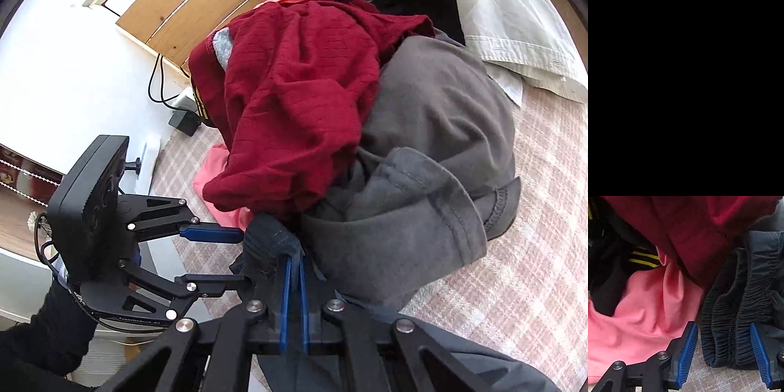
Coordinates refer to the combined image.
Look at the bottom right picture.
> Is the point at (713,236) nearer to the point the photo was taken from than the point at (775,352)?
no
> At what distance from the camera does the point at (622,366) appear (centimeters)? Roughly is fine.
8 cm
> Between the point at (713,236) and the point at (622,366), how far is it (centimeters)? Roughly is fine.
10 cm
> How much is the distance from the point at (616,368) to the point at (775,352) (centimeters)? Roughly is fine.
9 cm
